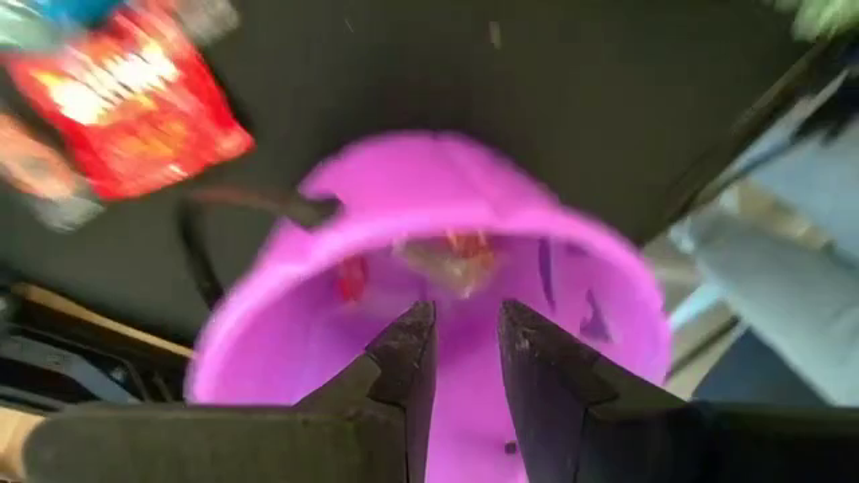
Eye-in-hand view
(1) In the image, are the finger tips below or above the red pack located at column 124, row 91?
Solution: below
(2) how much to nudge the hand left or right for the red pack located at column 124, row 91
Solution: left: 16 centimeters
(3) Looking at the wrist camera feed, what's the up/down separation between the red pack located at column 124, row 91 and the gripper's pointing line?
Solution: up: 5 centimeters
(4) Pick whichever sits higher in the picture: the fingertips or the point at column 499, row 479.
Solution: the fingertips
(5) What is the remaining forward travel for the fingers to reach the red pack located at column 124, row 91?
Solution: about 12 centimeters
